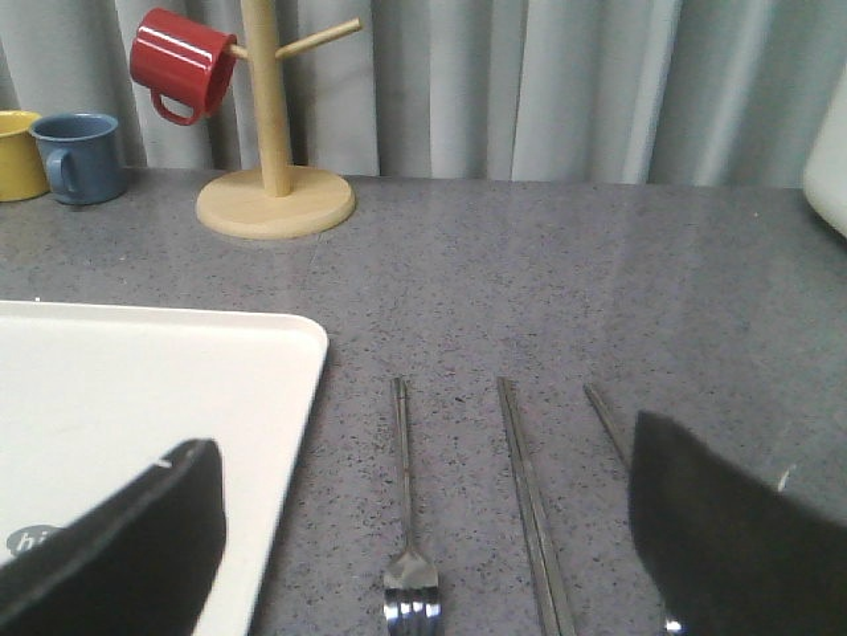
When the slim shiny metal utensil at (553,610) is pulled away from the fork at (410,579), which side of the slim shiny metal utensil at (553,610) goes first, right or left?
Answer: Right.
Which direction would be a mistaken instruction for sliding from the slim shiny metal utensil at (553,610) over to the fork at (410,579) in this image, left or right?
Answer: Right.
